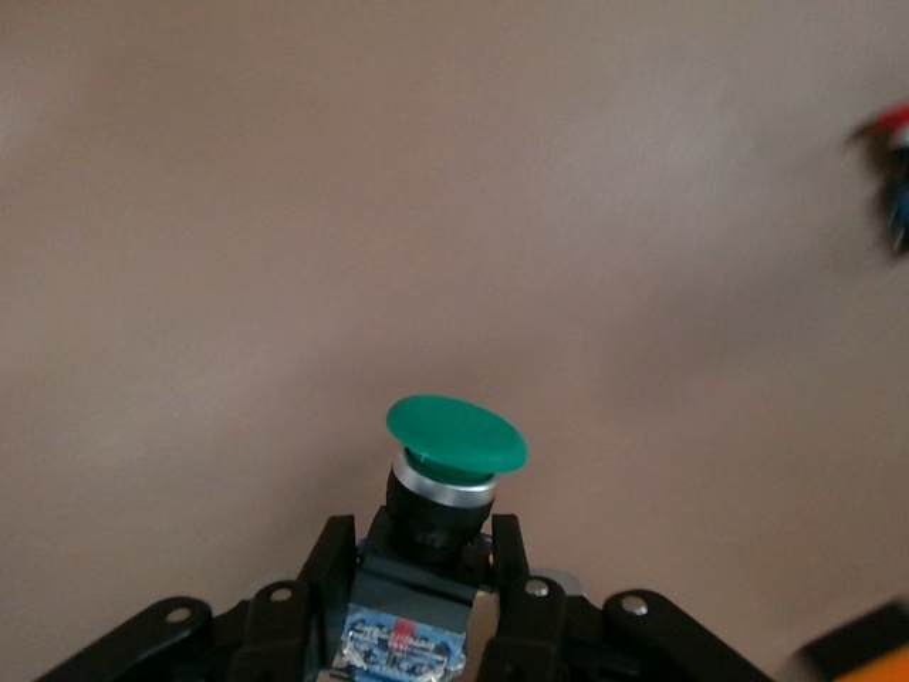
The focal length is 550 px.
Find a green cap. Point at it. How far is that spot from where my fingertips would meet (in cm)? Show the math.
Where the fingertips would meet: at (421, 543), depth ~ 16.4 cm
Green cap: at (456, 441), depth ~ 14.4 cm
Ahead = object depth - fingertip depth = 14.4 - 16.4 = -2.0 cm
Right of the fingertips ~ 1.0 cm
Down from the fingertips ~ -3.4 cm
Straight-line distance = sqrt(ahead**2 + right**2 + down**2) = sqrt((-2.0)**2 + 1.0**2 + (-3.4)**2) = 4.1 cm
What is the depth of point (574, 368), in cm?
33.4
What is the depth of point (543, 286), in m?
0.33
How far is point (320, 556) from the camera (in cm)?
13.5
